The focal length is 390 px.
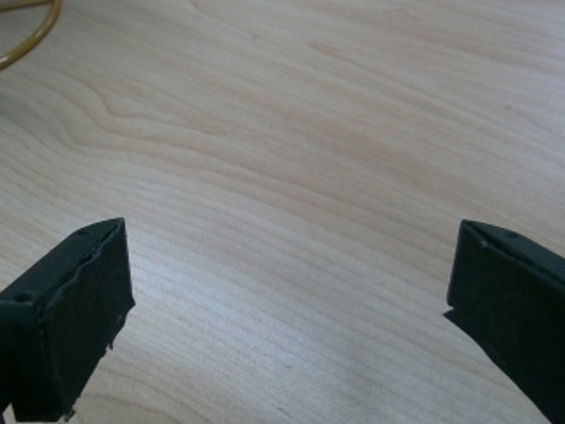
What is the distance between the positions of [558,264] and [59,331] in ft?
0.290

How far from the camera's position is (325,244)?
173 mm

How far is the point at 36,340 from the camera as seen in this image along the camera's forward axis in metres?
0.058

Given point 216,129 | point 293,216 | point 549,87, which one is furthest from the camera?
point 549,87

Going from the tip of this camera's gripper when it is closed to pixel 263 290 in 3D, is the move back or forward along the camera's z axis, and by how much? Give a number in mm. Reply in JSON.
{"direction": "forward", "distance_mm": 48}

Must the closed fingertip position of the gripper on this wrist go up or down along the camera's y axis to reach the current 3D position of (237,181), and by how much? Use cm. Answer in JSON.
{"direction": "up", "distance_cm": 2.2}

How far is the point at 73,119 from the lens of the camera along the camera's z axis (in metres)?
0.203

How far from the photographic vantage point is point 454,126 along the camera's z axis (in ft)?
0.693

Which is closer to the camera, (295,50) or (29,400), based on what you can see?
(29,400)

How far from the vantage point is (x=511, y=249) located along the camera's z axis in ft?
0.253

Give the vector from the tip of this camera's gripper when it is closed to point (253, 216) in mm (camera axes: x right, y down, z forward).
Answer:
(-15, -4, 66)

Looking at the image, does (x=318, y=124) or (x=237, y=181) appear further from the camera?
(x=318, y=124)

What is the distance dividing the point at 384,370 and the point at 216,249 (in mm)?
83

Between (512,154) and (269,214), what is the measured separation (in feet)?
0.423

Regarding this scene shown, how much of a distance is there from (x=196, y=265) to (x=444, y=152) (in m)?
0.136

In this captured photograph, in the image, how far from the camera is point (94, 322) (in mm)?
74

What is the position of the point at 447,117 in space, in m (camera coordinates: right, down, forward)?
(0.089, -0.051, 0.215)

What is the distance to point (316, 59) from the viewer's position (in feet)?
0.771

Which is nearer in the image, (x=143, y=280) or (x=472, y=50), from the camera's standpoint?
(x=143, y=280)

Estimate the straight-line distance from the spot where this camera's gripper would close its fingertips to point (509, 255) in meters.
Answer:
0.056

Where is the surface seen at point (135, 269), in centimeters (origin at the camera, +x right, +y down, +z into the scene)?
(-6.4, 2.5, 16.2)

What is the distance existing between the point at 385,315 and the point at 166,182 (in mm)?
117

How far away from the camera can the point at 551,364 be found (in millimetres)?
69

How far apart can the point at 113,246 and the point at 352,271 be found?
0.110 m

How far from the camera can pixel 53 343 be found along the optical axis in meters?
0.060

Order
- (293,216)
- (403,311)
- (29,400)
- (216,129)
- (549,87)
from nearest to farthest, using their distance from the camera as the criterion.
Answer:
(29,400), (403,311), (293,216), (216,129), (549,87)

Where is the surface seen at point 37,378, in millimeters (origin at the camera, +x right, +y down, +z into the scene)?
(-40, 27, 59)
